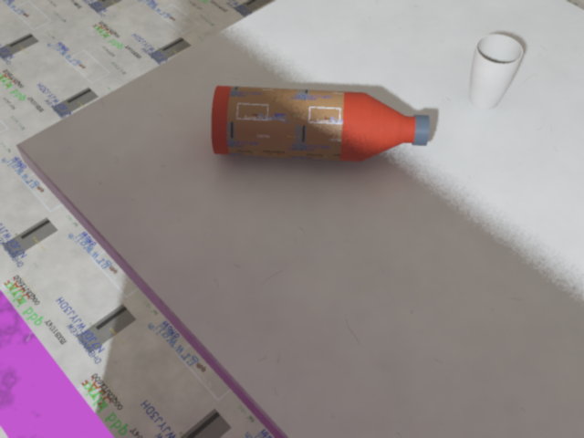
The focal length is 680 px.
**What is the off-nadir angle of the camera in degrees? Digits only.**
37

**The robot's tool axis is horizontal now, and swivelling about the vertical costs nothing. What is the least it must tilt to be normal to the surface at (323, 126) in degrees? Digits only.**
44

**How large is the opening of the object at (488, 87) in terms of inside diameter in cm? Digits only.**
4.4

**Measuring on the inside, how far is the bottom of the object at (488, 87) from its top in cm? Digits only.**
6.3

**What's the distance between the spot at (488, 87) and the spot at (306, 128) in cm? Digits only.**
20.2

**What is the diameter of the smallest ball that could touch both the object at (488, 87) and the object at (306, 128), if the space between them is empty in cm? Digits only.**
7.6

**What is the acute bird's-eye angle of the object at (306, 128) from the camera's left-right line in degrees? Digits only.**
4

